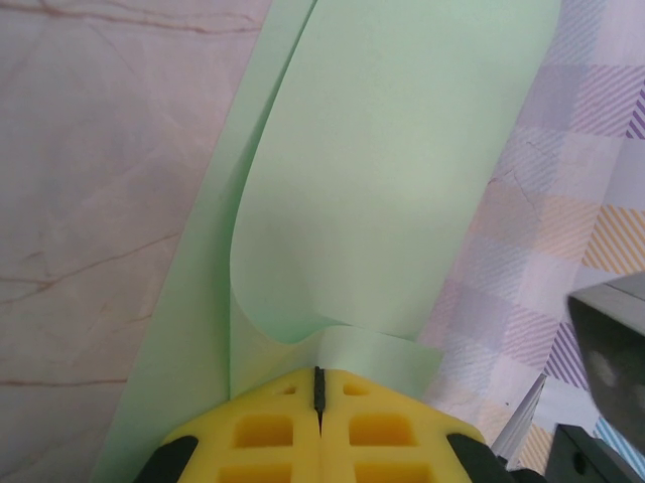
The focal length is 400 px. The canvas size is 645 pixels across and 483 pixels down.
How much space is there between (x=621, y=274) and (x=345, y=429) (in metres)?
0.597

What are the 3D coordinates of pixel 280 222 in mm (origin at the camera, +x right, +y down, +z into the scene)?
(-7, -4, 72)

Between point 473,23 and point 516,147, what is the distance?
7.6 cm

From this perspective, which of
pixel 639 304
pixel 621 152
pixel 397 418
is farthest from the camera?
pixel 621 152

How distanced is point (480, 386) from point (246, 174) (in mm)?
238

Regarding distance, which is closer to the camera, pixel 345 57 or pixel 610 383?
pixel 345 57

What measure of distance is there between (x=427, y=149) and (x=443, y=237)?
0.036 m

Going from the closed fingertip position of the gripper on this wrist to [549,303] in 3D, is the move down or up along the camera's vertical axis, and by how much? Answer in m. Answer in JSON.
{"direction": "down", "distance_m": 0.024}

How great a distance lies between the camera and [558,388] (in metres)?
0.583

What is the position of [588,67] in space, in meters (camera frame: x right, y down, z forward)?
(0.151, -0.098, 0.219)

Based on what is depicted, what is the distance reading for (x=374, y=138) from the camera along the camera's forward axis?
0.085 meters

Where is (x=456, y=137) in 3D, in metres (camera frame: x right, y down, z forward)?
(0.040, -0.031, 0.115)

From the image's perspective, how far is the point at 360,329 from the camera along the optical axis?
104 millimetres

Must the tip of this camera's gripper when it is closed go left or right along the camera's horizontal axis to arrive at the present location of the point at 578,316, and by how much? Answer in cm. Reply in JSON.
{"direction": "right", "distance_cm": 7.2}

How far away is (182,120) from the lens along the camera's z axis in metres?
0.052

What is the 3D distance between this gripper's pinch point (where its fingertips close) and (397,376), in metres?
0.043

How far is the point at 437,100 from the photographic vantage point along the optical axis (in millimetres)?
100

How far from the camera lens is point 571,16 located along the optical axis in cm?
16.8

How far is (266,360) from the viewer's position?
8.1cm

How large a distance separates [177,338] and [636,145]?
61.9 cm

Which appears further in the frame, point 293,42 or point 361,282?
point 361,282

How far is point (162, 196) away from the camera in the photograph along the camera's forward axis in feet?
0.175

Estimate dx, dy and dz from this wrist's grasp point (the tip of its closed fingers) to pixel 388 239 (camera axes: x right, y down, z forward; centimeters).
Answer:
(1.8, -3.6, 1.0)

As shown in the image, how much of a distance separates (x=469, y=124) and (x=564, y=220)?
9.60 inches

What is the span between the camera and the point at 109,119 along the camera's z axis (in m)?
0.046

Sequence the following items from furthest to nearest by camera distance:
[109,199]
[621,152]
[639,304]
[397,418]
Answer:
[621,152] > [639,304] > [397,418] > [109,199]
